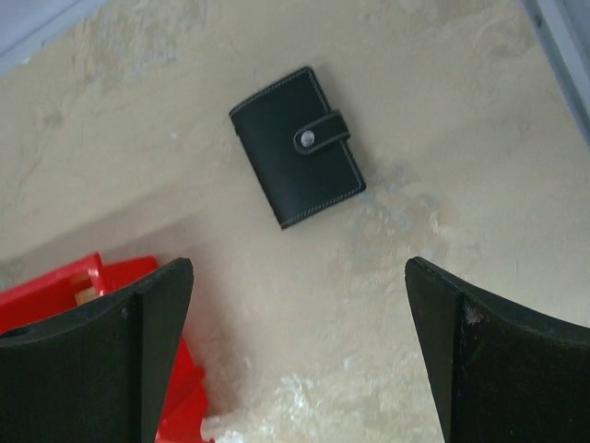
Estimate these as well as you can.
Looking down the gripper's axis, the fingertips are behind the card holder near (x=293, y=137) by 14.0 centimeters.
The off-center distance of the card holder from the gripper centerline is 0.4 centimeters left.
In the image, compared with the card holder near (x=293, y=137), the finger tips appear lower.
